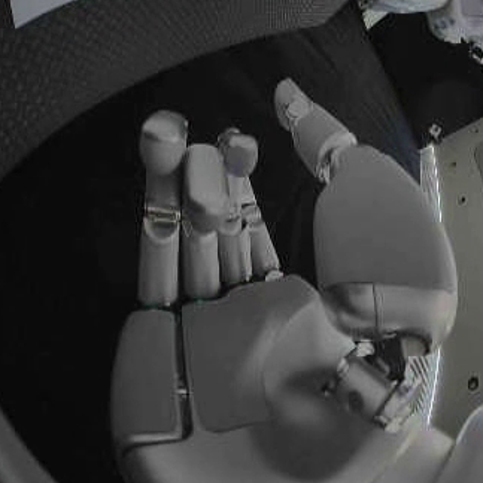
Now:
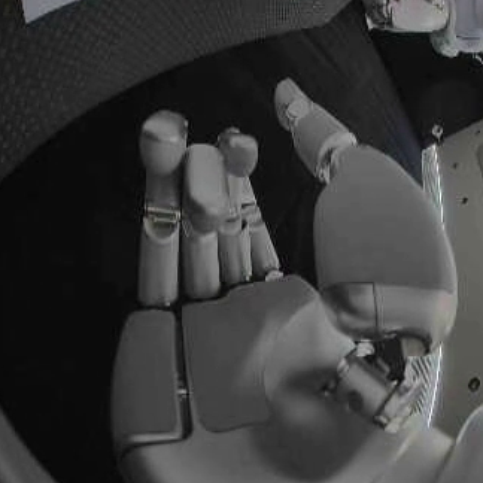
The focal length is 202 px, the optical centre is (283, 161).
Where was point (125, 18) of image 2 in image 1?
[121, 19]
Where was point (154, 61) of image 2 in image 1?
[150, 62]
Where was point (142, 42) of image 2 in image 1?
[137, 42]
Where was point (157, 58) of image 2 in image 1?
[153, 59]
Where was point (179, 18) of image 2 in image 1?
[175, 18]
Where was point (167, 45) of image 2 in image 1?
[163, 45]
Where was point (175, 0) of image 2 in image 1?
[170, 0]
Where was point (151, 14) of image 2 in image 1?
[146, 14]
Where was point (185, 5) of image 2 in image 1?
[180, 5]
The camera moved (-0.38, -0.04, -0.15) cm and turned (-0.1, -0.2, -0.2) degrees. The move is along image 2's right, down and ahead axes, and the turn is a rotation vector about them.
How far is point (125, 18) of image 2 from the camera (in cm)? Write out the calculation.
In image 1: (121, 19)
Lens distortion: too large to triangulate
Depth by eye ≈ 13.5 cm
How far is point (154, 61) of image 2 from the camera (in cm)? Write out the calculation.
In image 1: (150, 62)
Lens distortion: too large to triangulate
Depth by eye ≈ 21.3 cm
